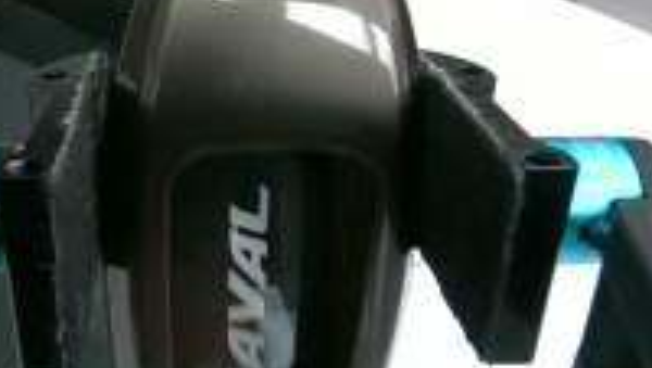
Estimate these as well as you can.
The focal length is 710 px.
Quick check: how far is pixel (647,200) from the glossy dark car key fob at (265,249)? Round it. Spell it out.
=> five centimetres
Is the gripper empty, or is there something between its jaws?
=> There is a glossy dark object between its jaws.
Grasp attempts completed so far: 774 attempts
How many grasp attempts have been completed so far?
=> 774 attempts
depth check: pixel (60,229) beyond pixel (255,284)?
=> no
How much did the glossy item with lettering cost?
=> Can't tell from the photo.
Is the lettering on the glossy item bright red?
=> No, the lettering is silvery white.
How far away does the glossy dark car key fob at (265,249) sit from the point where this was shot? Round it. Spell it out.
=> ten centimetres
